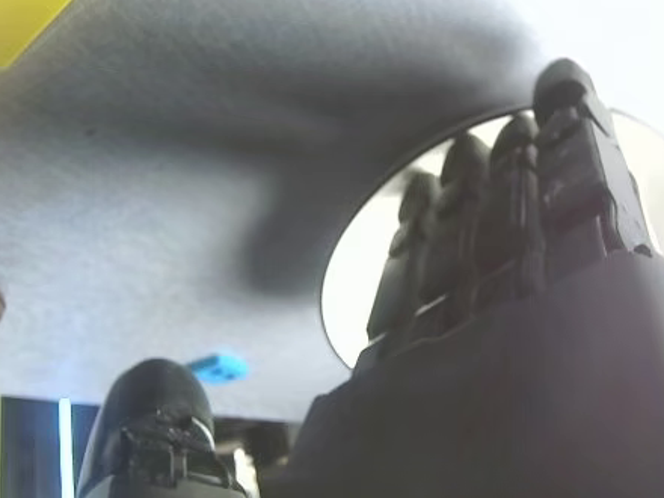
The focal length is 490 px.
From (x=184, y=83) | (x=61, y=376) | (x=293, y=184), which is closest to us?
(x=184, y=83)

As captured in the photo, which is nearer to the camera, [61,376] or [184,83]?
[184,83]

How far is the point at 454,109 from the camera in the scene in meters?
0.195

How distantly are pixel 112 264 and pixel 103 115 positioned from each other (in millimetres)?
90

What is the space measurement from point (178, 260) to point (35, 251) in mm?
55

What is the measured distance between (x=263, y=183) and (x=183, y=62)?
0.212ft

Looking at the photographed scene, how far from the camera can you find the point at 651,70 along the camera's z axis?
8.10 inches

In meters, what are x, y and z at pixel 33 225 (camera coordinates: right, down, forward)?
(-0.105, -0.008, 0.191)

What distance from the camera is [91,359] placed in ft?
1.011

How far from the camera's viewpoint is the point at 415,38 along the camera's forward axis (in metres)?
0.159

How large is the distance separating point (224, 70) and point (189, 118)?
0.072 ft

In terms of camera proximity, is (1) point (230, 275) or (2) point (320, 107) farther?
(1) point (230, 275)

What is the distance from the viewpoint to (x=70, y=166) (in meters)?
0.170

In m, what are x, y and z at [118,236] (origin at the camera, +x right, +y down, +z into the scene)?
(-0.084, -0.005, 0.210)

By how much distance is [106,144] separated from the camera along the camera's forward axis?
0.165m

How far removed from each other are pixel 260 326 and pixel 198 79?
8.38 inches

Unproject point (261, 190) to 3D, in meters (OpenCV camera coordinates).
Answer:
(-0.028, -0.024, 0.208)

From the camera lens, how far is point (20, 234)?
7.61 inches

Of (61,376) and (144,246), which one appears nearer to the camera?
(144,246)

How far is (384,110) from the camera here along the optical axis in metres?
0.184

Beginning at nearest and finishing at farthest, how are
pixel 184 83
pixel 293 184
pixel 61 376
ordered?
pixel 184 83
pixel 293 184
pixel 61 376

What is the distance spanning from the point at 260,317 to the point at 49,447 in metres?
0.403

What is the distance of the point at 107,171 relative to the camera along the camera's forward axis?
176mm
